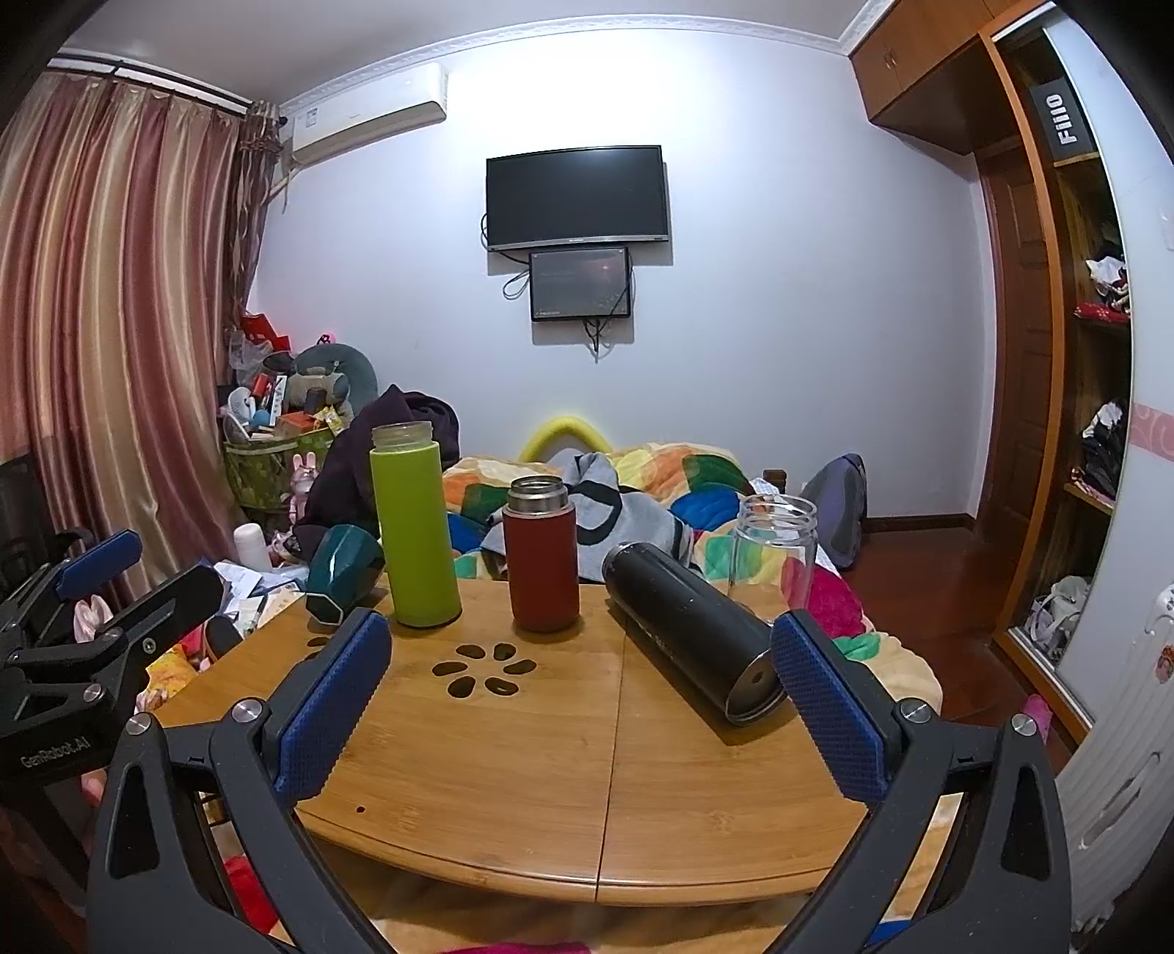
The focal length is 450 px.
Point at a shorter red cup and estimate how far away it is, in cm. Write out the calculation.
Location: (541, 553)
Edges: (535, 475), (546, 636)
Apparent size = √((546 - 535)² + (636 - 475)²) = 161 px
Real size ≈ 13.9 cm
Distance from the camera = focal length × real size / apparent size = 450 × 13.9 / 161 = 38.9 cm
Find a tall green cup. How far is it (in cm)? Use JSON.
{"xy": [412, 529], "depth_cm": 36.7}
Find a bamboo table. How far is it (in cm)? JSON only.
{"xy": [557, 778], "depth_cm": 22.3}
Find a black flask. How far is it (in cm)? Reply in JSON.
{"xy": [694, 635], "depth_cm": 28.0}
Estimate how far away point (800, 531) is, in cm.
29.9
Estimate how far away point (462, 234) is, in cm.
171.7
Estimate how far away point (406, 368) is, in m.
1.923
